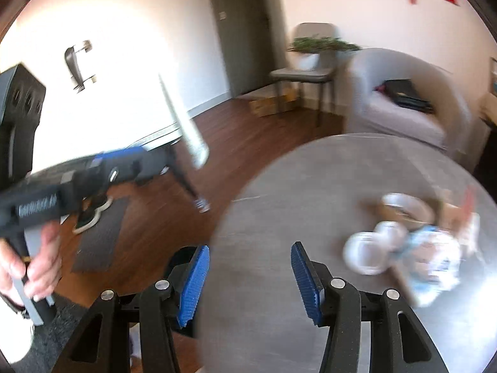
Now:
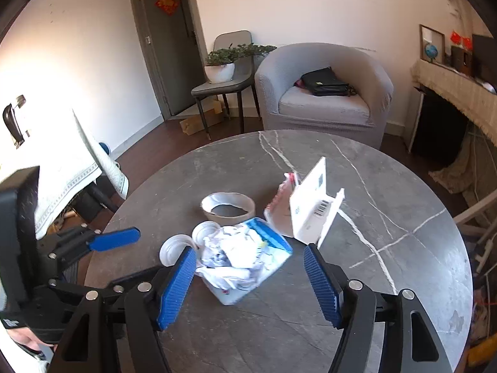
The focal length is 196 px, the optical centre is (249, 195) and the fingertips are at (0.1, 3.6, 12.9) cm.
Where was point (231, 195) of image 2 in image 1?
[409, 198]
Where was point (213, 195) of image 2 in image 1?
[393, 195]
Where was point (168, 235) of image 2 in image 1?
[343, 229]
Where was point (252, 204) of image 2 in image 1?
[425, 211]
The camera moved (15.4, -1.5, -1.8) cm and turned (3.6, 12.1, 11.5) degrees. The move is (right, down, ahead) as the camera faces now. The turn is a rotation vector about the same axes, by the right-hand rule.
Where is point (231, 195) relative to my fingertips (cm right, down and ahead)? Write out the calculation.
Same point in image 1: (409, 198)
Lens distortion: too large to triangulate
Depth by eye: about 21.4 cm
Right of the camera = (x - centre x) * depth / focal length = (231 - 249) * 21.4 / 196 = -2.0 cm
Down from the camera = (y - centre y) * depth / focal length = (195 - 195) * 21.4 / 196 = 0.0 cm
Offset = (right, down, depth) - fingertips = (-2.0, 0.0, 21.4) - (0.1, 3.6, 12.9) = (-2.1, -3.6, 8.5) cm
If I closed now, would that point be between the fingertips? no
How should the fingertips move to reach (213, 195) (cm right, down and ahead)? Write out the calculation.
Same point in image 1: (393, 195)
Lens distortion: too large to triangulate
Depth by eye: about 21.7 cm
Right of the camera = (x - centre x) * depth / focal length = (213 - 249) * 21.7 / 196 = -4.0 cm
Down from the camera = (y - centre y) * depth / focal length = (195 - 195) * 21.7 / 196 = 0.0 cm
Offset = (right, down, depth) - fingertips = (-4.0, 0.0, 21.7) - (0.1, 3.6, 12.9) = (-4.1, -3.6, 8.8) cm
If I closed now, would that point be between the fingertips? no
